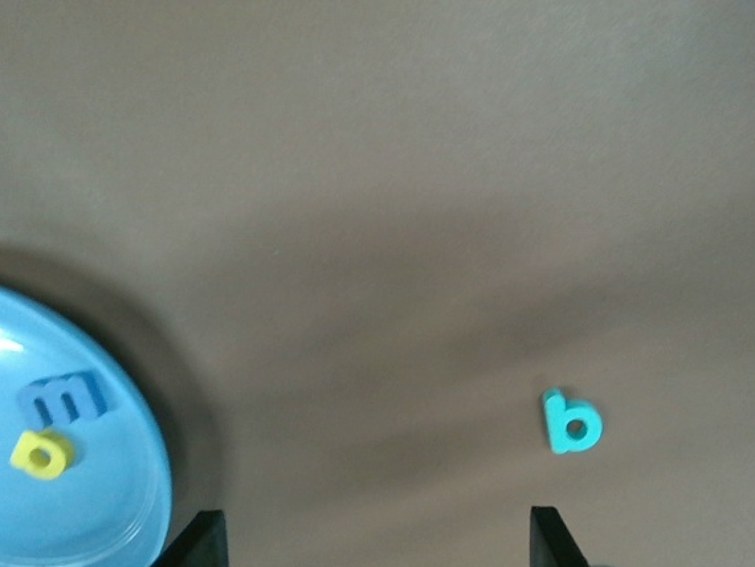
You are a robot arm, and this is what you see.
Tell the distance of the fingers tips to the yellow round-bowled letter at pixel (41, 453).
a) 31 inches
b) 8 inches
c) 20 inches
d) 13 inches
=> b
how far do I still have to push forward to be even with the teal round-bowled letter at pixel (571, 424)
a) 5 inches
b) 3 inches
=> b
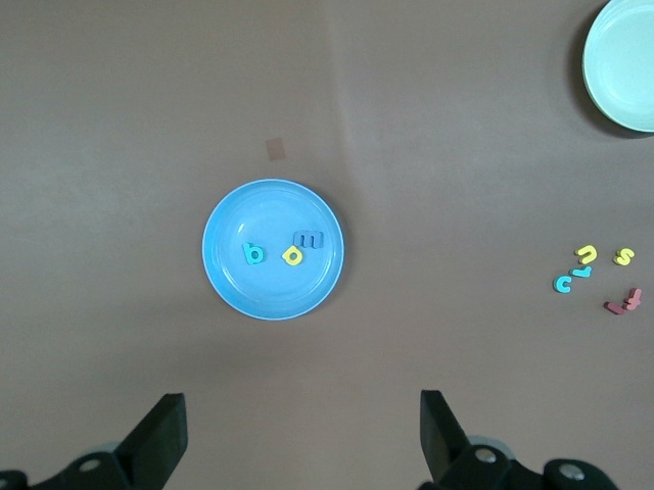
Tell the distance of the fingers tips to the blue plate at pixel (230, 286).
a) 33 inches
b) 8 inches
c) 17 inches
=> c
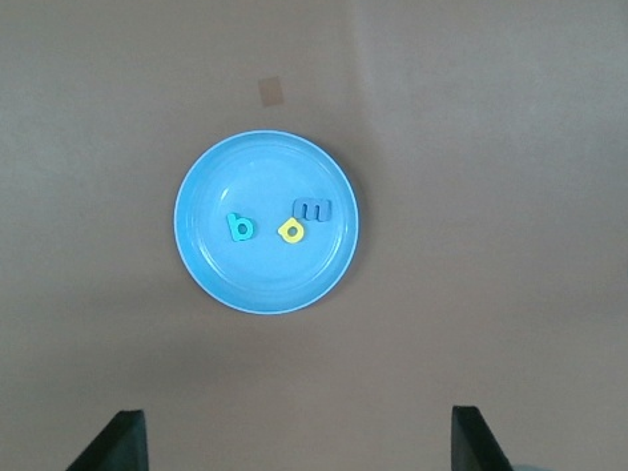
Tell the distance of the fingers tips to the blue plate at pixel (210, 269).
a) 50 inches
b) 17 inches
c) 24 inches
d) 35 inches
=> b
